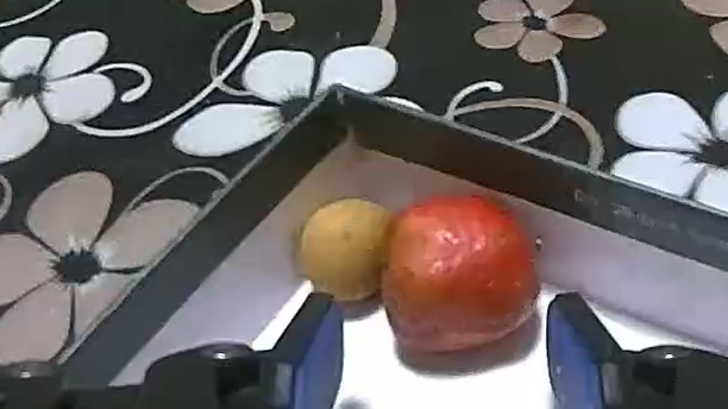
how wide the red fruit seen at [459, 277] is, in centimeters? 3 centimeters
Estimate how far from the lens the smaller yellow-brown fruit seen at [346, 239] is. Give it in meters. 0.19 meters
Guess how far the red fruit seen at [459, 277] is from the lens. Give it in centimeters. 17 centimeters
